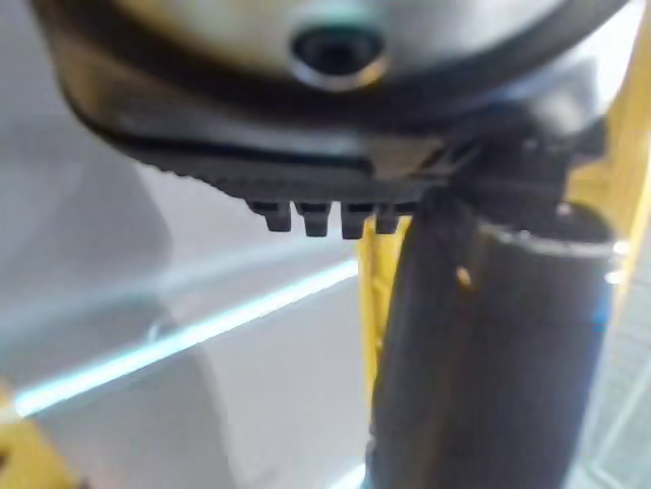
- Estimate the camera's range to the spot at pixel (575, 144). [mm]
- The distance between the lens and the spot at pixel (575, 144) is 51mm.
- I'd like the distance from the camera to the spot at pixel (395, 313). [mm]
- From the lens, the spot at pixel (395, 313) is about 63mm away.
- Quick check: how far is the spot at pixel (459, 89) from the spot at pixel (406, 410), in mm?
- Measured in 3D, the distance from the spot at pixel (459, 89) to the spot at pixel (406, 410) is 58mm.
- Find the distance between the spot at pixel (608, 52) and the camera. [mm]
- Seen from the camera, the spot at pixel (608, 52) lies at a depth of 44mm.
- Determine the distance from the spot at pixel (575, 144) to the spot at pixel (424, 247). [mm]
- As the crow flies, the spot at pixel (575, 144) to the spot at pixel (424, 247) is 30mm.
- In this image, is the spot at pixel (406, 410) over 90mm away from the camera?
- No.
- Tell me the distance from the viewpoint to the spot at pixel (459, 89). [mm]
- From the lens, the spot at pixel (459, 89) is about 46mm away.
